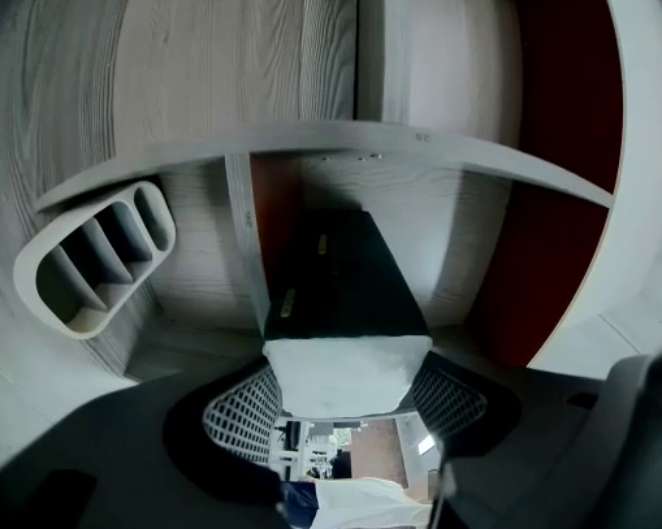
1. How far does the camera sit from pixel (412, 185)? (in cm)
It's 19.5 cm away.
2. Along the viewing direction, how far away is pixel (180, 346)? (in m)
0.267 m.
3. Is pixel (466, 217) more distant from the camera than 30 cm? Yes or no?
No
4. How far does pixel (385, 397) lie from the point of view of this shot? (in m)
It's 0.084 m away.
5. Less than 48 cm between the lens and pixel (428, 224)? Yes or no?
Yes
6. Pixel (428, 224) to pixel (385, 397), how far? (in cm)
Roughly 19.7 cm in a straight line.
